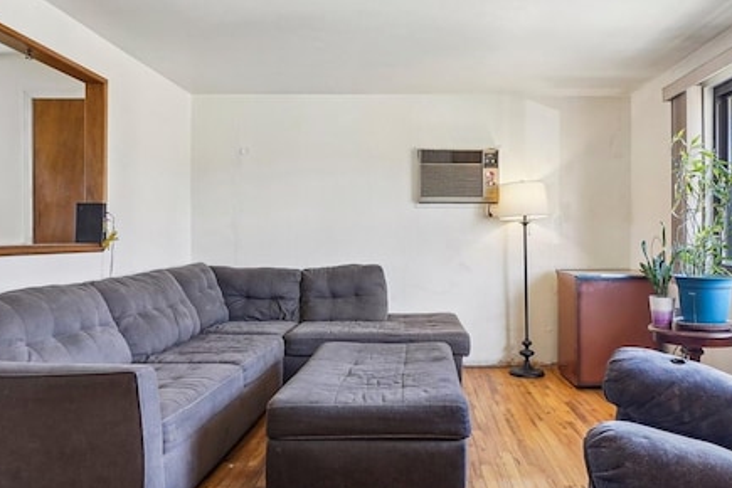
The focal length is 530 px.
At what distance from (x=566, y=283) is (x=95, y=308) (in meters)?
3.00

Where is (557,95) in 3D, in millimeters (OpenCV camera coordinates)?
(1580, -1221, 4167)

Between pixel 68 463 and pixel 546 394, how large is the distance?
8.84 feet

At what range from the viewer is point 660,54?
10.5 feet

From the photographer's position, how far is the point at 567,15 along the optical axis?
266 cm

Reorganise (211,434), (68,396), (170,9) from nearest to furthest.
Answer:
1. (68,396)
2. (211,434)
3. (170,9)

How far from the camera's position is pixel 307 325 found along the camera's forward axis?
368cm

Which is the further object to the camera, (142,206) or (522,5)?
(142,206)

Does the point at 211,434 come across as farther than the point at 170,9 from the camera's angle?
No

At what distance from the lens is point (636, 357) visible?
1.45 m

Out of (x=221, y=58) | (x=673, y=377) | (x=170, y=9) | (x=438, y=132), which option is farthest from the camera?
(x=438, y=132)

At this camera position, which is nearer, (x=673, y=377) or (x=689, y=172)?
(x=673, y=377)

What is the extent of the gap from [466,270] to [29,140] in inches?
125

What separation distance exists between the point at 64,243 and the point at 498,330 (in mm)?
3032

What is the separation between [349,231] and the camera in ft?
14.3

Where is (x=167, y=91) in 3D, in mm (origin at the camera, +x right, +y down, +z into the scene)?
(-1437, -1125, 4133)

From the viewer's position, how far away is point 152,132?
12.8 ft

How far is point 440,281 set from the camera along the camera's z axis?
4266mm

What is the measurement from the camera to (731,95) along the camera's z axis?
116 inches

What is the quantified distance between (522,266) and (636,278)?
934 millimetres

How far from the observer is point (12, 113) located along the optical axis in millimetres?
3770

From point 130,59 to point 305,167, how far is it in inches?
55.1

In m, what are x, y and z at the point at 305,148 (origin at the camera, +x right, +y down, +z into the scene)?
(-0.47, -0.78, 4.42)
